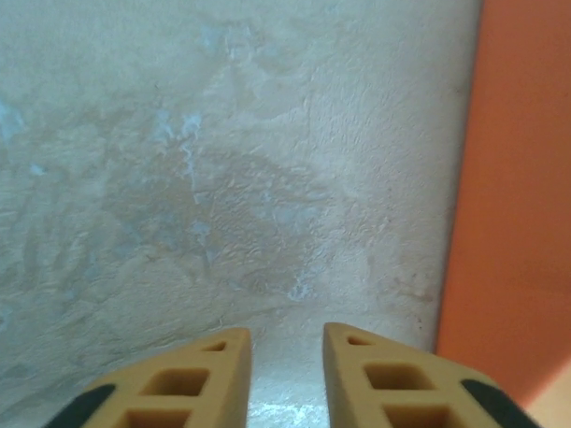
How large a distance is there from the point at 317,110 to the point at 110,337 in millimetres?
95

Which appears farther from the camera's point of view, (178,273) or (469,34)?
(469,34)

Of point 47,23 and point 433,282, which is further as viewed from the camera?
point 433,282

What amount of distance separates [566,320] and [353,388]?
66 mm

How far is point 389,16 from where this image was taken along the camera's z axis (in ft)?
0.430

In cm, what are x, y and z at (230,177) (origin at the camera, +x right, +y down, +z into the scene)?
(-1.7, -1.2, 11.5)

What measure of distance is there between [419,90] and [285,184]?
0.063m

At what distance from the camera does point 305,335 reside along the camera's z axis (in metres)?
0.121

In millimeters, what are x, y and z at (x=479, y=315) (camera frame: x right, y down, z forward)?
(63, 33, 117)

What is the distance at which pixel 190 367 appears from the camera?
71mm

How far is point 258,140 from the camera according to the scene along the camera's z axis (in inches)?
4.61

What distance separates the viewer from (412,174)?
13.3cm

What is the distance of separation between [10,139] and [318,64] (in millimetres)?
95

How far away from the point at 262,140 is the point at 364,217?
1.74 inches

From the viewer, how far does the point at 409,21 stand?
0.438 feet

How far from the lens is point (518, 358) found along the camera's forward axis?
0.335ft

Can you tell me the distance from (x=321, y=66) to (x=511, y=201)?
0.075m

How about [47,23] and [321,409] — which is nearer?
[47,23]

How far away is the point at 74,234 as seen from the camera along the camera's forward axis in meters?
0.102

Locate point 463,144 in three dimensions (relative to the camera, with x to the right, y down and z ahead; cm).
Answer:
(6.8, -2.7, 14.0)

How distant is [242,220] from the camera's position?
0.379 ft
